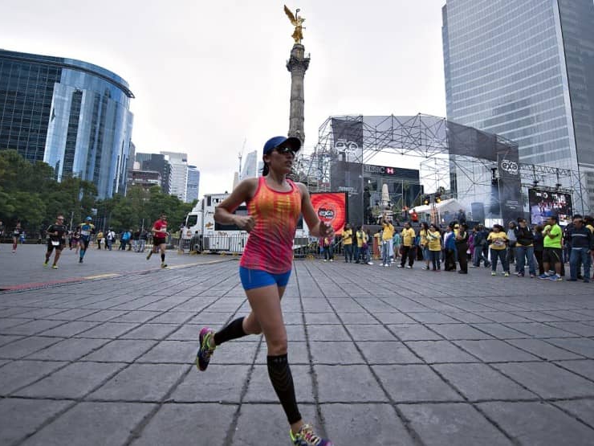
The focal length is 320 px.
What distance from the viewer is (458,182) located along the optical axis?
59673 millimetres

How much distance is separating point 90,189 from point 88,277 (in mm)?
55811

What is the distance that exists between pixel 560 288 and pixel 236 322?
28.2ft

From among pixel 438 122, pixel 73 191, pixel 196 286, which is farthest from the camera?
pixel 73 191

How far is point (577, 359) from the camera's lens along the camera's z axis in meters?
2.71

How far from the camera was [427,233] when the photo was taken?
12974 mm

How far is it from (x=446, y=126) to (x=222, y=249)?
20.1 metres

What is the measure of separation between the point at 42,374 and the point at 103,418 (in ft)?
3.10

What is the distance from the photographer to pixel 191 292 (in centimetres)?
606

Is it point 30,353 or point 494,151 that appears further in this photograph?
point 494,151

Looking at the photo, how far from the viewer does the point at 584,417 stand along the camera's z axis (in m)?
1.79

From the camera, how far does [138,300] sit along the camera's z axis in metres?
5.07

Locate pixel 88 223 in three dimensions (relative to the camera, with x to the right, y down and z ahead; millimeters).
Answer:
(-8313, 30, 12954)

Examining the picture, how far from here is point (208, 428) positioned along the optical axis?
1.65 m

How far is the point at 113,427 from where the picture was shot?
1668mm

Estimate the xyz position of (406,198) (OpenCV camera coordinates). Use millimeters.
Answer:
(16738, -3683, 48832)

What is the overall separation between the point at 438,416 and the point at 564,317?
3.82m

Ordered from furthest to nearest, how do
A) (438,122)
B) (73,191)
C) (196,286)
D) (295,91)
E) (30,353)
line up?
(73,191) > (295,91) > (438,122) > (196,286) > (30,353)

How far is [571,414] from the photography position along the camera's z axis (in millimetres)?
1824

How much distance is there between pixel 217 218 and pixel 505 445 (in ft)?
6.42

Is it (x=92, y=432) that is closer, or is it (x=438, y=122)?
(x=92, y=432)

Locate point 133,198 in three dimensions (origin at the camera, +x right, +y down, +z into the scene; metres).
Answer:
(-29.37, -4.49, 58.26)

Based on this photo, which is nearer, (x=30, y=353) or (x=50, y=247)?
(x=30, y=353)
